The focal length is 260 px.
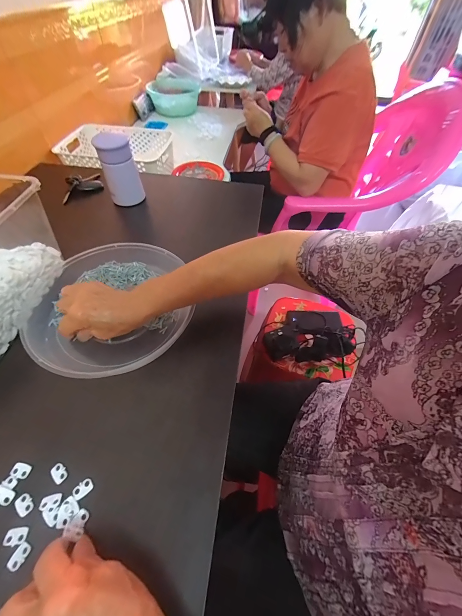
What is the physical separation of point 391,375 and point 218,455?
201 mm

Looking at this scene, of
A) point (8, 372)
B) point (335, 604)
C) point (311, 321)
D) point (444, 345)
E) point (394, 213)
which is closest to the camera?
point (444, 345)

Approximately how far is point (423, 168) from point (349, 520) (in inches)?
35.86

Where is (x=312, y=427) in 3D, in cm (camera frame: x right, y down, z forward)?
(11.7, 17.1, 36.9)

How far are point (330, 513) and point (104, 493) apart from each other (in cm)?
24.0

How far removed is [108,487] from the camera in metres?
0.269

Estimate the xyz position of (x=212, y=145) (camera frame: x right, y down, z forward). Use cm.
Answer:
(-7.8, -68.4, 108.5)

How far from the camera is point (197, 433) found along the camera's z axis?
0.998ft

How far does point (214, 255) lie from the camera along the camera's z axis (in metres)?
0.333

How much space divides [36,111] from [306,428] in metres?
1.623

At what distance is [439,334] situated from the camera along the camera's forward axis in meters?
0.181

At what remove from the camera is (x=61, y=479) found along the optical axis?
27.0cm

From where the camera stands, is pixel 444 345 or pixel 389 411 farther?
pixel 389 411

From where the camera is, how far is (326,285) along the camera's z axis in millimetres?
277

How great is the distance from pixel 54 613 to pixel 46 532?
0.098 m

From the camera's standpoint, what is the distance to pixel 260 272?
1.083ft

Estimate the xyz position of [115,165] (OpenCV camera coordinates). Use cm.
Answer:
(-23.4, -28.8, 52.3)

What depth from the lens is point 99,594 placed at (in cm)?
18.1

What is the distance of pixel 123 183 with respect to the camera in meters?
0.554

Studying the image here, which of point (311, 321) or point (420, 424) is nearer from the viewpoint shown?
point (420, 424)

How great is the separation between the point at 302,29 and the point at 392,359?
110.7 cm

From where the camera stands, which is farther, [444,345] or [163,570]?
[163,570]

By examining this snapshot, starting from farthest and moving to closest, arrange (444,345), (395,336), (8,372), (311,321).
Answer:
(311,321) > (8,372) > (395,336) > (444,345)
